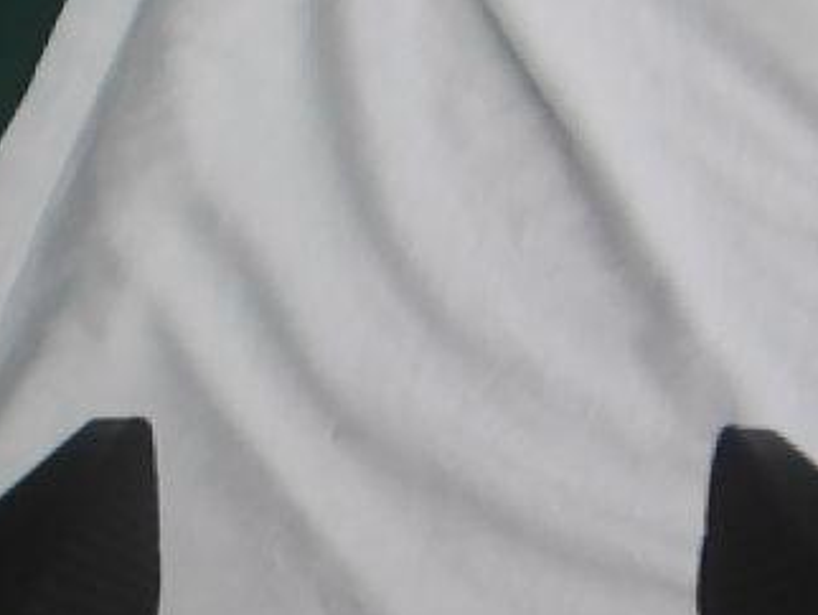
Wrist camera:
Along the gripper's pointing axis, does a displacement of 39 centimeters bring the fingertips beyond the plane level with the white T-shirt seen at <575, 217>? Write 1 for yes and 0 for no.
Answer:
1
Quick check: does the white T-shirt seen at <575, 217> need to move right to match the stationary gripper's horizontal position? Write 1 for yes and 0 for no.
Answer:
0
